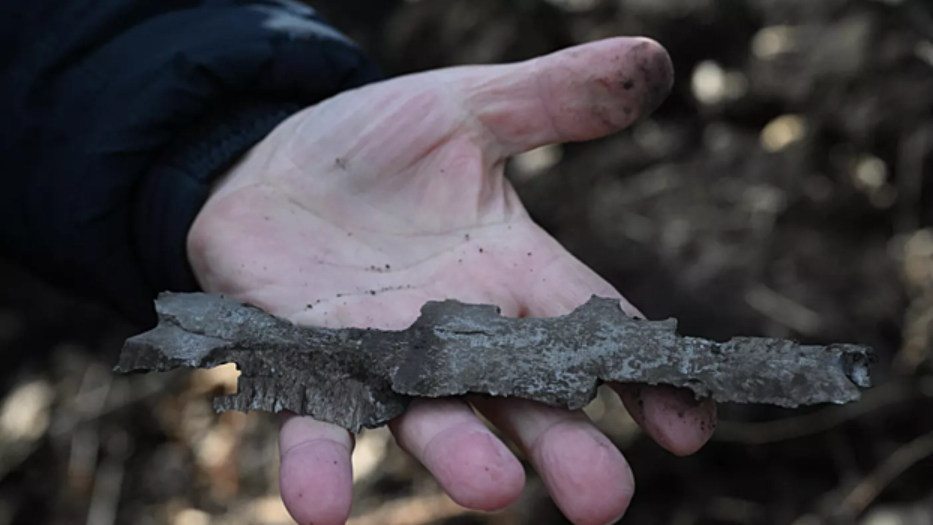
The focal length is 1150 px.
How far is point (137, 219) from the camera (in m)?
0.445
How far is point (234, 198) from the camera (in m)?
0.429
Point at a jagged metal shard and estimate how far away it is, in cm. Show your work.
Location: (477, 360)
Edges: (123, 348), (867, 366)
Size in pixels = √((867 - 123)² + (366 - 348)²) = 744 px
True size ≈ 23.5 cm
Depth = focal length × true size / size in pixels = 1150 × 23.5 / 744 = 36.3 cm
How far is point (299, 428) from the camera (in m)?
0.353
